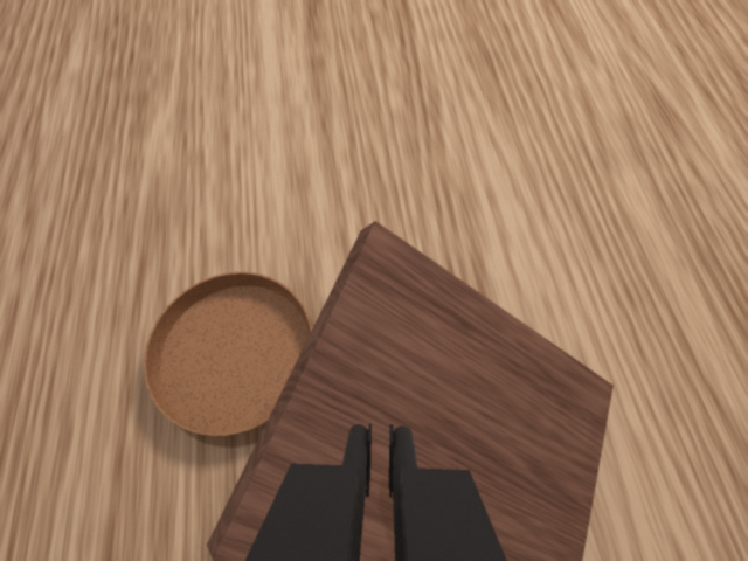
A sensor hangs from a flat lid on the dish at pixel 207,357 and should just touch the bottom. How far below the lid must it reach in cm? about 1.4 centimeters
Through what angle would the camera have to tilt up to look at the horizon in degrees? about 65°
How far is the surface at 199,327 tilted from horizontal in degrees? about 0°
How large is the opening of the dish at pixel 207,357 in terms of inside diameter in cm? about 10.5 centimeters
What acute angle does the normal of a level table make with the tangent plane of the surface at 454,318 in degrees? about 59°
